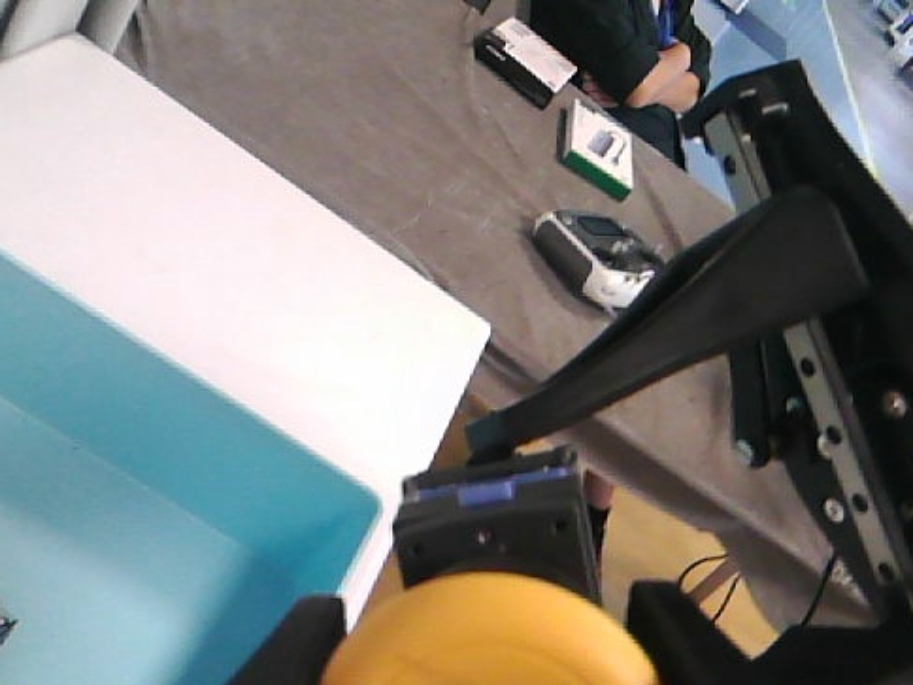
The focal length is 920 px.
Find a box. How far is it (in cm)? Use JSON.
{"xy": [597, 146], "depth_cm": 137.5}
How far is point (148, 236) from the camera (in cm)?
74.6
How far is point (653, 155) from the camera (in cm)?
155.0
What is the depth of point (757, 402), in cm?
24.2
